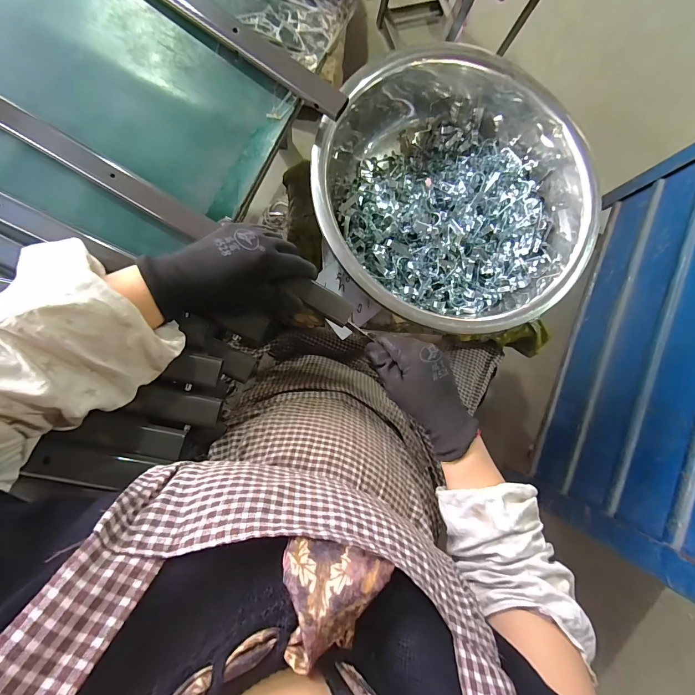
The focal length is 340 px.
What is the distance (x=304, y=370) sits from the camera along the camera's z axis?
0.50m

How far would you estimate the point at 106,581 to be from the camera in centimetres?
15.0

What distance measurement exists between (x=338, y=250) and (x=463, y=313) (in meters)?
0.20

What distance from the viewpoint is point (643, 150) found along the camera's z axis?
150.2cm

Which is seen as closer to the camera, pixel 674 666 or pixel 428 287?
pixel 428 287

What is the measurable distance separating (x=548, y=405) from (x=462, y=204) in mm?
792

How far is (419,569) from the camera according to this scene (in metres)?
0.20

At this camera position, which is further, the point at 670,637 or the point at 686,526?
the point at 670,637

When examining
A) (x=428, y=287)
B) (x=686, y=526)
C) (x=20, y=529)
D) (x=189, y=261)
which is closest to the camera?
(x=20, y=529)

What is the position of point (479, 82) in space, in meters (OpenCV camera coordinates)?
(0.188, -0.378, 0.486)

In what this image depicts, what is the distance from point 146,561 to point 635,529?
2.859 feet

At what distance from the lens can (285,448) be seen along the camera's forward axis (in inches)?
12.68

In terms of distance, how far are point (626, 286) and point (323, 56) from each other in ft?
3.09

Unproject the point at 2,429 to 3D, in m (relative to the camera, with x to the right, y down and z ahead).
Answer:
(-0.235, 0.056, 0.232)

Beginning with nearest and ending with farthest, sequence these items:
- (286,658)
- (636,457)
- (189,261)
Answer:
(286,658)
(189,261)
(636,457)

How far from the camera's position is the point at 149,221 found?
366 mm

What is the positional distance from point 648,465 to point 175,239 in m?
0.93

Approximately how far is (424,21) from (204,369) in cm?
157.3

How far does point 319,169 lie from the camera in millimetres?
421

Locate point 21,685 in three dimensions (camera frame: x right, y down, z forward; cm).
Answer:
(-11.9, 12.4, 12.5)

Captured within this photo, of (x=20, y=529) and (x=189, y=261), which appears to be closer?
(x=20, y=529)

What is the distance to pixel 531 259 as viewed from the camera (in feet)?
1.63

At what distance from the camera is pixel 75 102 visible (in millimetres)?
363
